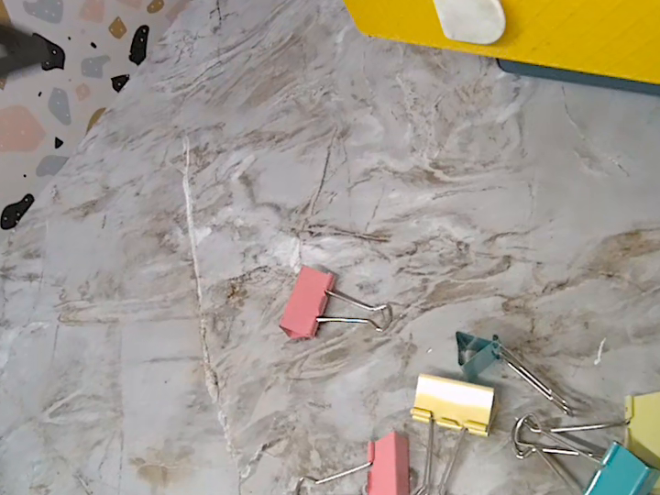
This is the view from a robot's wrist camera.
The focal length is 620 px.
**Question:** If I'm looking through this camera, how far away is pixel column 32, row 357?
**Answer:** 58.4 cm

**Question:** Could you estimate how far pixel column 547, row 110 is from the camera?
**Answer:** 48.5 cm

**Question:** Could you estimate how far pixel column 328, row 357 is from the camera?
**Answer:** 44.8 cm

**Question:** please estimate depth for pixel column 59, row 294
**Answer:** 61.6 cm

**Question:** How far away from the viewer does pixel column 294, row 414 sit?
**Answer:** 43.2 cm

